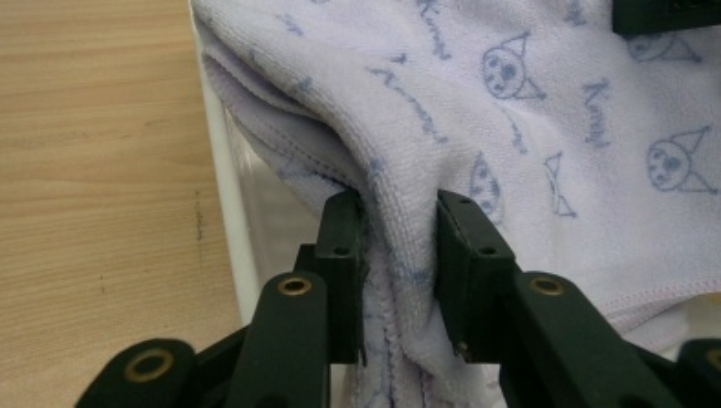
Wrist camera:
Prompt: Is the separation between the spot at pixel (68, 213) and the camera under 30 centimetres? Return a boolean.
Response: true

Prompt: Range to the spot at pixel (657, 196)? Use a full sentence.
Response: The spot at pixel (657, 196) appears at a camera distance of 16.6 centimetres.

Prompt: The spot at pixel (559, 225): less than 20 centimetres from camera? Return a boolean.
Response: true

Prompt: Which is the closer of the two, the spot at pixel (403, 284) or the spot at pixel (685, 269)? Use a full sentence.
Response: Of the spot at pixel (403, 284) and the spot at pixel (685, 269), nearest the camera position is the spot at pixel (403, 284).

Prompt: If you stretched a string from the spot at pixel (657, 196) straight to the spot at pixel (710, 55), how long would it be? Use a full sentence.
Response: The real-world distance between the spot at pixel (657, 196) and the spot at pixel (710, 55) is approximately 6.2 centimetres.

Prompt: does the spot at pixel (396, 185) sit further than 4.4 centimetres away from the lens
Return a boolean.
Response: true

